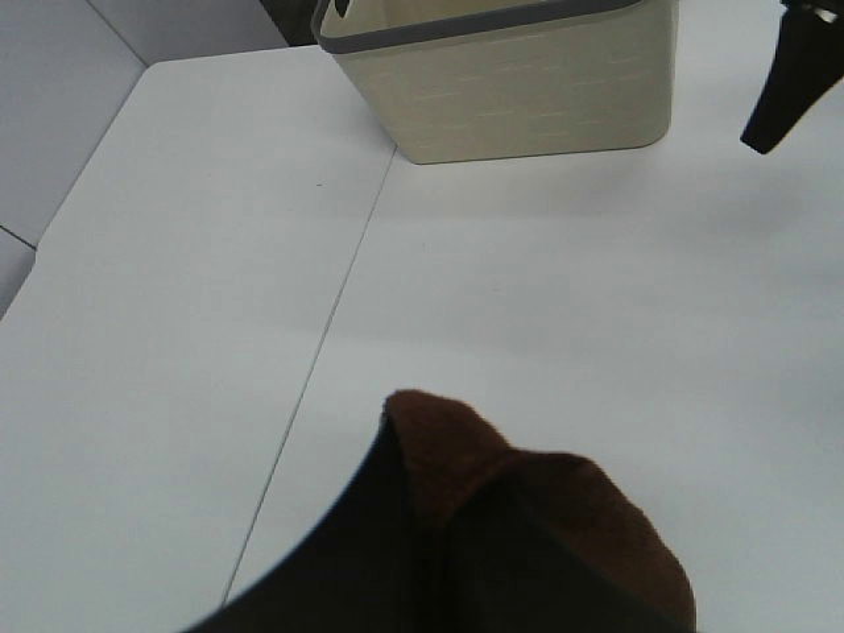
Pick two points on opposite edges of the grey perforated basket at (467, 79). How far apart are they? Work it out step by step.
Real size ≈ 32.1 cm
Edges: (354, 81), (671, 81)
Size in pixels = 671 - 354 = 317 px
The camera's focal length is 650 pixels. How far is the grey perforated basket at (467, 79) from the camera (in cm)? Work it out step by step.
Depth = focal length * real size / size in pixels = 650 * 32.1 / 317 = 65.8 cm
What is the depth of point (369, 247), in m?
0.78
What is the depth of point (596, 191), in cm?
69.3
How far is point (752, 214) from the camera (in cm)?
61.3
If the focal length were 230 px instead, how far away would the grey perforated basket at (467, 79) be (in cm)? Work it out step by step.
Depth = focal length * real size / size in pixels = 230 * 32.1 / 317 = 23.3 cm
